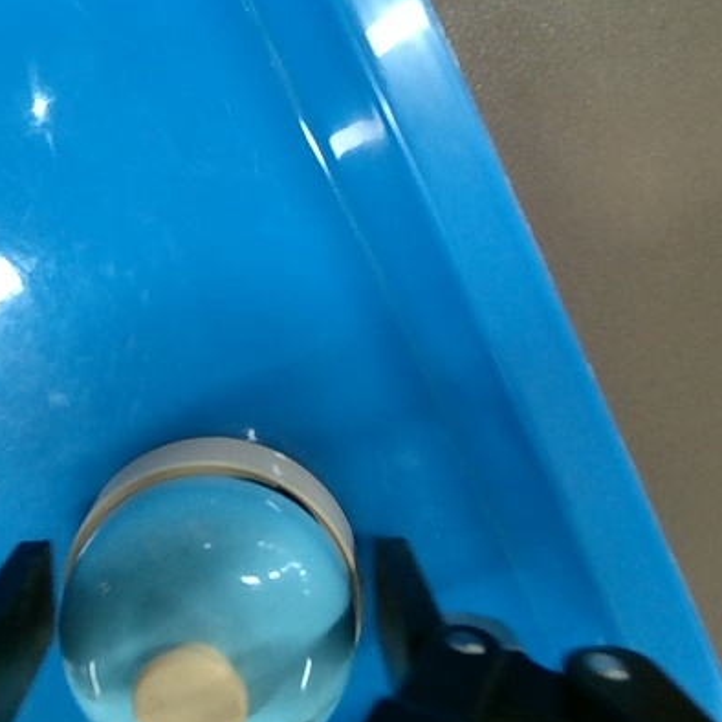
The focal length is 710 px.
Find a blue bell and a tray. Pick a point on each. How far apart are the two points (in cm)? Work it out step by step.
Blue bell: at (209, 581), depth ≈ 12.3 cm
Tray: at (503, 323), depth ≈ 12.2 cm
Difference in the image plane ≈ 6.8 cm
Depth difference = 12.3 − 12.2 = 0.1 cm
Total distance = √(difference in the image plane² + depth difference²) = √(6.8² + 0.1²) = 6.8 cm
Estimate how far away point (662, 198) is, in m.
0.147
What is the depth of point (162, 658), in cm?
11.9
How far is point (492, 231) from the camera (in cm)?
12.0
